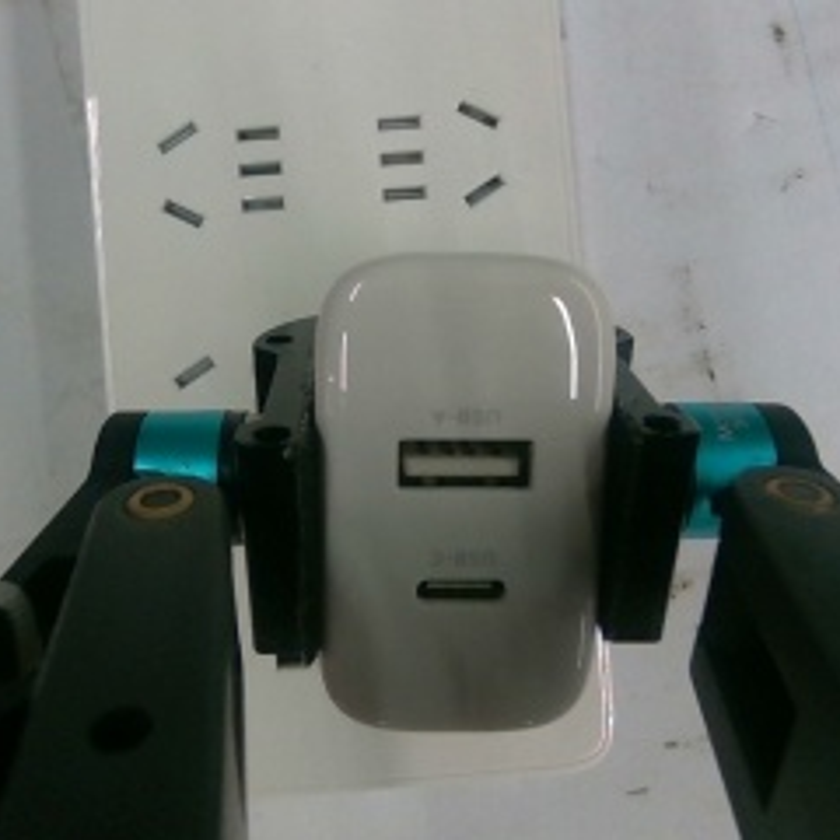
Am I right that the white plug adapter seen at (463, 362) is wider than 20 mm? Format: JSON
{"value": true}
How far from the camera would you say the power strip seen at (327, 134) is? (Unit: mm) Format: JSON
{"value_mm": 134}
Whats the length of the white plug adapter seen at (463, 362)
(Unit: mm) Format: JSON
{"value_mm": 60}
